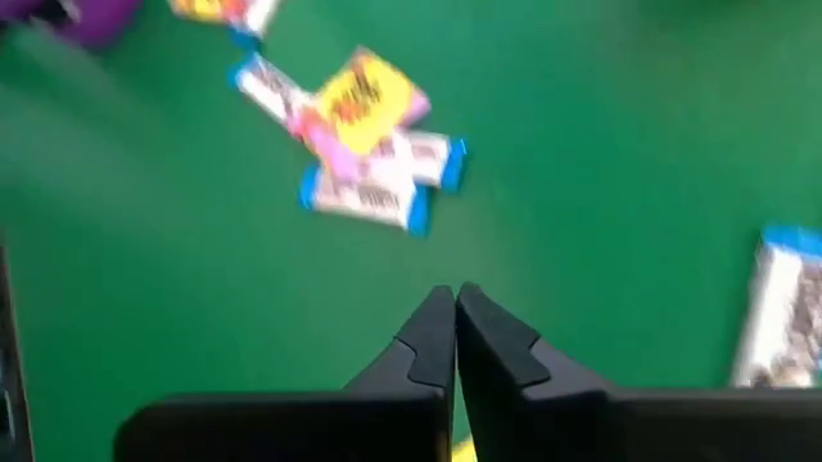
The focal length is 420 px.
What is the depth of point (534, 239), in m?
0.245
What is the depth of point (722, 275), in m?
0.213
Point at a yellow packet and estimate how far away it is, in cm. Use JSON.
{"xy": [364, 98], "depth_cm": 29.6}
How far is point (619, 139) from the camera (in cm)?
24.3
